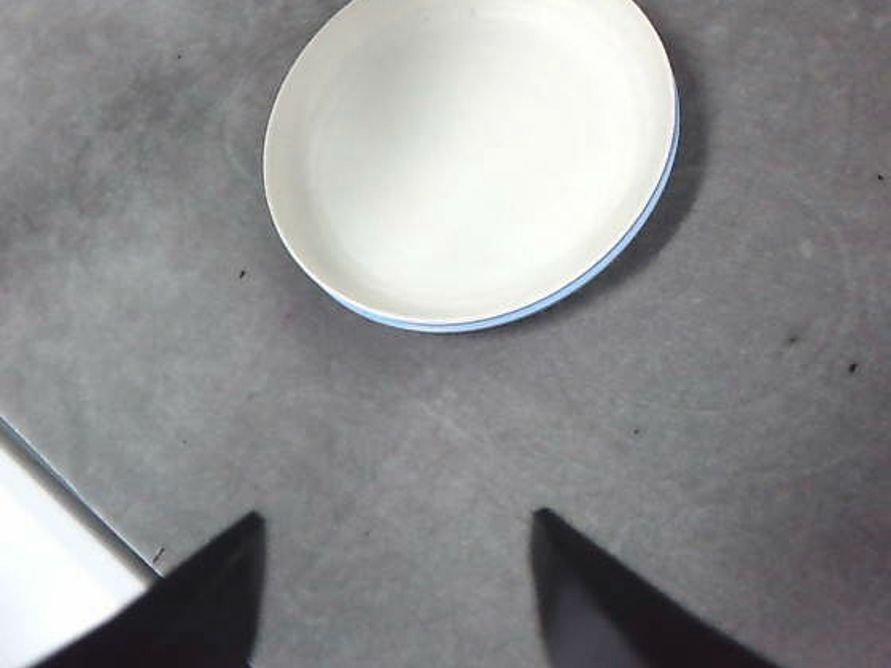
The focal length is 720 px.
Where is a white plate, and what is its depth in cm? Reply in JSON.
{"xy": [471, 137], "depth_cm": 37.6}
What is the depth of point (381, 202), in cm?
38.2
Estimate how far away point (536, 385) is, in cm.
33.0
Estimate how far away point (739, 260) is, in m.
0.317
